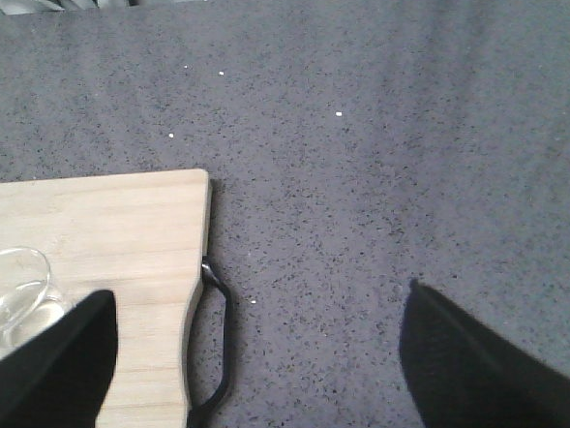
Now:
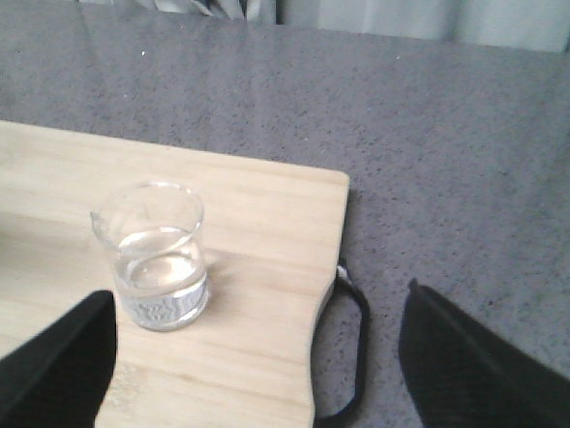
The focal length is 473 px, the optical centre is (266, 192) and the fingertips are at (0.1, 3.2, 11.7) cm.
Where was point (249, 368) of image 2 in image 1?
[130, 385]
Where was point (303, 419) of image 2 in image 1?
[179, 416]
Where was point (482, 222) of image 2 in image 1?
[328, 184]
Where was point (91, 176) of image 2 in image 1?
out of view
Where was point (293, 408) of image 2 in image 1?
[170, 408]
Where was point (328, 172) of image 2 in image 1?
[189, 172]
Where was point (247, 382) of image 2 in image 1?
[128, 398]
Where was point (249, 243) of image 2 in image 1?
[121, 265]
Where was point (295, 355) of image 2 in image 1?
[169, 362]
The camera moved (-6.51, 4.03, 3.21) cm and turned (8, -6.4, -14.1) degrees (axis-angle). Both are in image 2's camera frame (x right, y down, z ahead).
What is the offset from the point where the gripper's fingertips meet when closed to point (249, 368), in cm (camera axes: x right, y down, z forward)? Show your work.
In image 1: (130, 385)
Lens distortion: small
Corrected for the turn = (130, 385) rotated by (-8, 6.4, 14.1) degrees = (126, 424)
Parallax in x = 126 - 249 = -123 px
Pixels from centre = 126 - 266 = -140 px
Depth = (focal length * move right - pixels from centre * move ahead) / parallax = (473 * (-6.51) - (-140) * 3.21) / (-123) = (-3079.23 - (-449.4)) / (-123) = -2629.83 / (-123) = 21.4 cm
Right of the camera = (x - centre x) * depth / focal length = (249 - 266) * 21.4 / 473 = -0.8 cm
Down from the camera = (y - centre y) * depth / focal length = (368 - 192) * 21.4 / 473 = 8.0 cm
Offset = (right, down, depth) - fingertips = (-0.8, 8.0, 21.4) - (0.1, 3.2, 11.7) = (-0.9, 4.8, 9.7) cm
Would closing now pinch that exact spot? no
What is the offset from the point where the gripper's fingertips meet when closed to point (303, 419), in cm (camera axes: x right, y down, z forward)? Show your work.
In image 1: (179, 416)
Lens distortion: small
Corrected for the turn = (179, 416) rotated by (-8, 6.4, 14.1) degrees = (165, 473)
Parallax in x = 165 - 303 = -138 px
Pixels from centre = 165 - 266 = -101 px
Depth = (focal length * move right - pixels from centre * move ahead) / parallax = (473 * (-6.51) - (-101) * 3.21) / (-138) = (-3079.23 - (-324.21)) / (-138) = -2755.02 / (-138) = 20.0 cm
Right of the camera = (x - centre x) * depth / focal length = (303 - 266) * 20.0 / 473 = 1.6 cm
Down from the camera = (y - centre y) * depth / focal length = (419 - 192) * 20.0 / 473 = 9.6 cm
Offset = (right, down, depth) - fingertips = (1.6, 9.6, 20.0) - (0.1, 3.2, 11.7) = (1.5, 6.4, 8.3) cm
Would closing now pinch that exact spot? no
